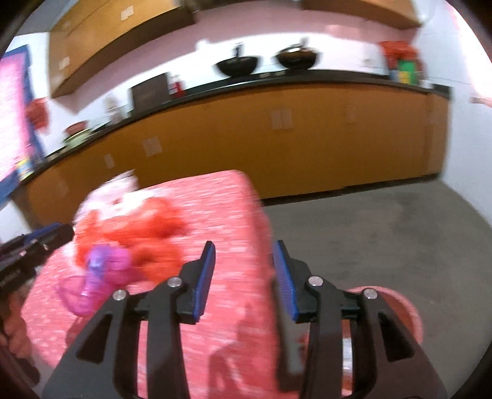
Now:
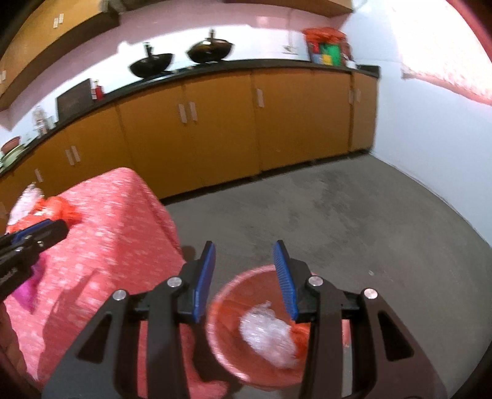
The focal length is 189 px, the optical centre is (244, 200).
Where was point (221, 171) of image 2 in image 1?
[306, 182]
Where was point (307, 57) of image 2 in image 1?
[383, 72]
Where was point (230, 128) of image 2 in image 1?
[320, 141]
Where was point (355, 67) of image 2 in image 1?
[429, 86]
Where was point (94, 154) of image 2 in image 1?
[176, 149]
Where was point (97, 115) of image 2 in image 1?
[183, 110]
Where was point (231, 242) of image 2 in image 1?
[314, 255]
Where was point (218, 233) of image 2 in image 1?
[300, 245]
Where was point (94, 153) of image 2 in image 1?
[176, 147]
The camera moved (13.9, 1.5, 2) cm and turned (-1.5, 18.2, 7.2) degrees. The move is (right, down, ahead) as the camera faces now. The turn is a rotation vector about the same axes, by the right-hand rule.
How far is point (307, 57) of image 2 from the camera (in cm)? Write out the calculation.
In image 1: (383, 72)
Lens distortion: too large to triangulate
Estimated depth: about 134.2 cm
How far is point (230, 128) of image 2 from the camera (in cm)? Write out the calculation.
In image 1: (320, 141)
Lens distortion: too large to triangulate
Estimated depth: about 101.2 cm
